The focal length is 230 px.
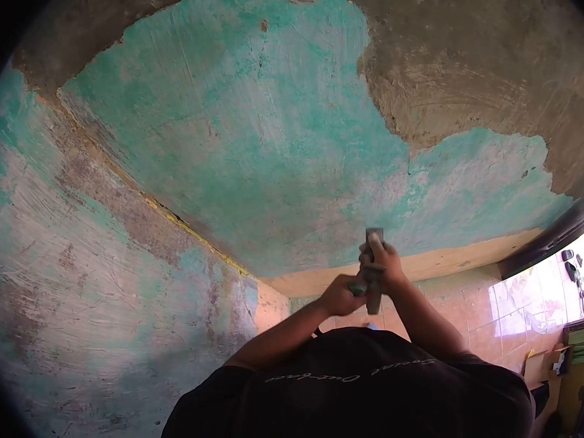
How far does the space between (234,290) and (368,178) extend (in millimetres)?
532

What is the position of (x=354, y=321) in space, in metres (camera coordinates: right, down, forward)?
(0.367, 0.615, 1.205)

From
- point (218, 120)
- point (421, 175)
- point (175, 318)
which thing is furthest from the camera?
point (175, 318)

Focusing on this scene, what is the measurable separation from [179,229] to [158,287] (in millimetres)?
140

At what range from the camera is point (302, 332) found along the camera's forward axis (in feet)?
1.189

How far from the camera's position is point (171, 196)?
0.375 meters

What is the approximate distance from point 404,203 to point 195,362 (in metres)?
0.583

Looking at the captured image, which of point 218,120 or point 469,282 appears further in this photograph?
point 469,282

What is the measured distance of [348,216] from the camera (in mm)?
474

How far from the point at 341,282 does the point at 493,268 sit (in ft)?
4.962

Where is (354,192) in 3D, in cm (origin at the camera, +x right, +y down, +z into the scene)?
(11.4, -4.9, 40.1)

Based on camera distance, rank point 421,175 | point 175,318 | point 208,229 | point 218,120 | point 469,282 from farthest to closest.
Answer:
point 469,282 > point 208,229 > point 175,318 > point 421,175 > point 218,120

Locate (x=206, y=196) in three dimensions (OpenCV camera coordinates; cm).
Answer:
(-15.7, -4.2, 39.0)

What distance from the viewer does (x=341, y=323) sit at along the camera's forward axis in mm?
1237

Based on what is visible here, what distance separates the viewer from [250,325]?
28.91 inches

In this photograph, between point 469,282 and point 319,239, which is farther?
point 469,282

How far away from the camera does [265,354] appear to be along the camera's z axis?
0.337 m

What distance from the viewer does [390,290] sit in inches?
14.94

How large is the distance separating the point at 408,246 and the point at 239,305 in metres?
0.585

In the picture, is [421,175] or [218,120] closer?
[218,120]

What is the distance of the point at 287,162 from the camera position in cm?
32.7

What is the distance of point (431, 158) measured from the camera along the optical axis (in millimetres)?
305

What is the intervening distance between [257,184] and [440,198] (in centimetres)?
38.7
